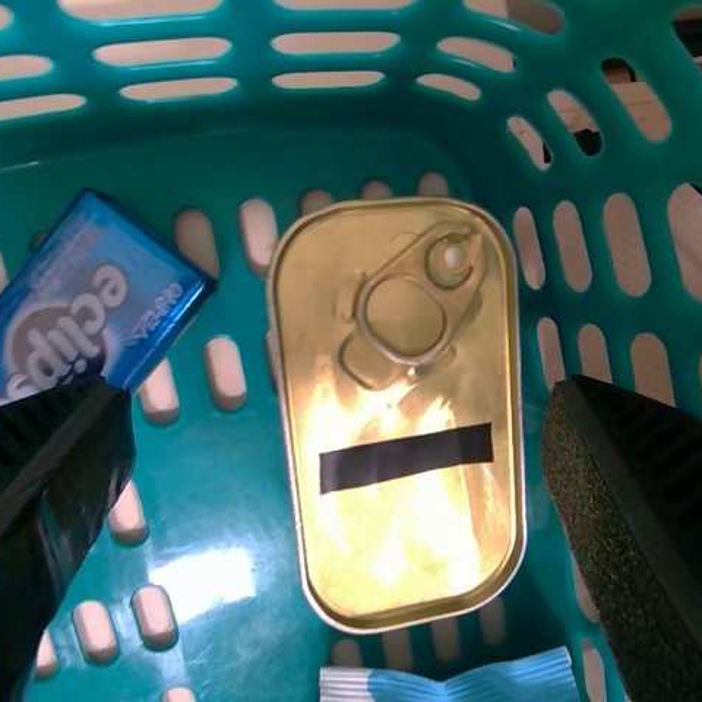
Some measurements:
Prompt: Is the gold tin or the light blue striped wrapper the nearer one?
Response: gold tin

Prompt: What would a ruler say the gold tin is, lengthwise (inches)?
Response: 4.0

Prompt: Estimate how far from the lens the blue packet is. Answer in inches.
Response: 5.5

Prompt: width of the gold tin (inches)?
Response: 2.2

